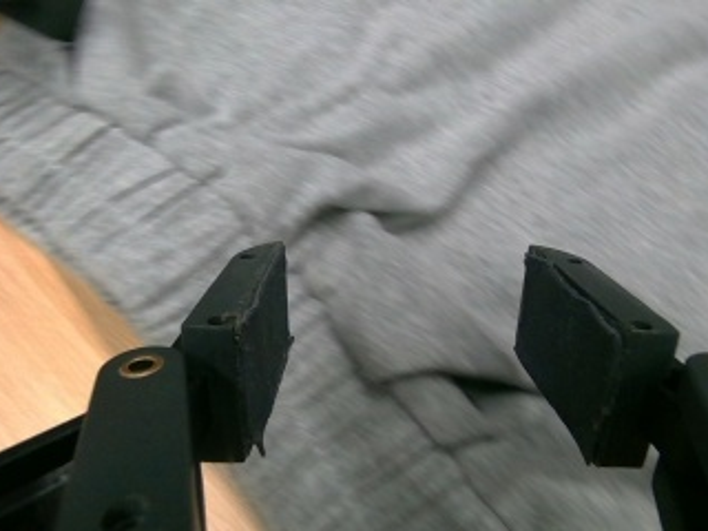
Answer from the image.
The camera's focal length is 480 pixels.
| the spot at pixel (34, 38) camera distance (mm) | 227 |
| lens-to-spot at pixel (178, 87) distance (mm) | 203 |
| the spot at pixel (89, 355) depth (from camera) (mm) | 142 |
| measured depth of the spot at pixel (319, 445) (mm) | 101 |
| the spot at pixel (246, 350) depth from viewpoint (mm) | 74 |
